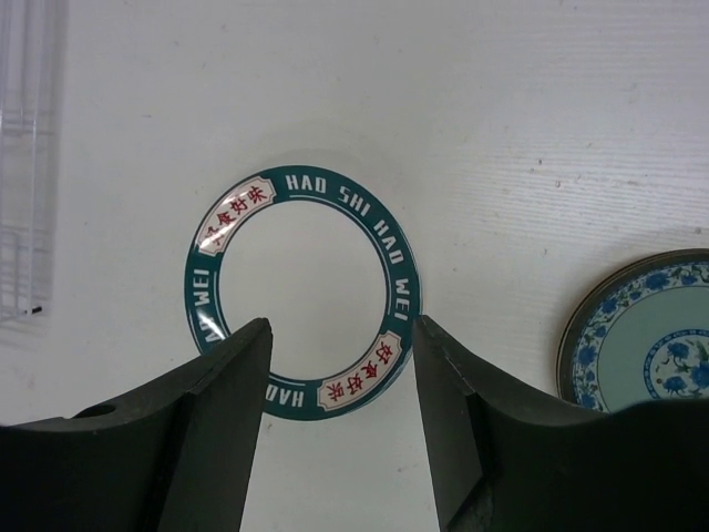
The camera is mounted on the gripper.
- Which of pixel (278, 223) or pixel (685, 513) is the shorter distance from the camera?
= pixel (685, 513)
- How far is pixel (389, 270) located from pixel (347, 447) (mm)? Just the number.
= 142
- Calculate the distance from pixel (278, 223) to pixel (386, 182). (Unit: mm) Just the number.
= 83
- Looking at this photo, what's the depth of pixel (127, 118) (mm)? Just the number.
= 374
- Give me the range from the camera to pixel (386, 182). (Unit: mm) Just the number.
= 313
